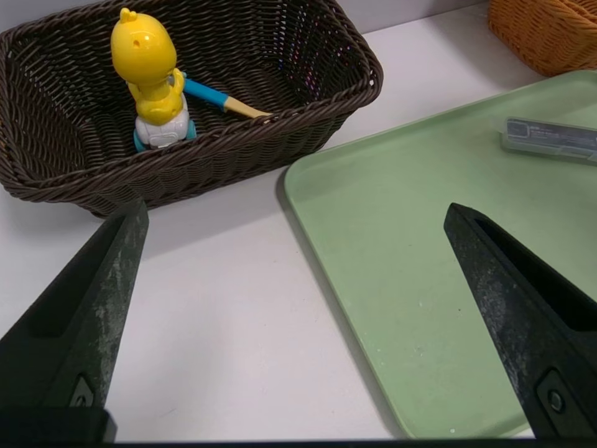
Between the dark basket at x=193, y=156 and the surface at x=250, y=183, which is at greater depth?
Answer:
the surface at x=250, y=183
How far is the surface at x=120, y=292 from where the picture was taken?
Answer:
roughly 0.094 metres
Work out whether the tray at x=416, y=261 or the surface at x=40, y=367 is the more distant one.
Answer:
the tray at x=416, y=261
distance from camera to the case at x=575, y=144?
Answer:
roughly 0.395 metres
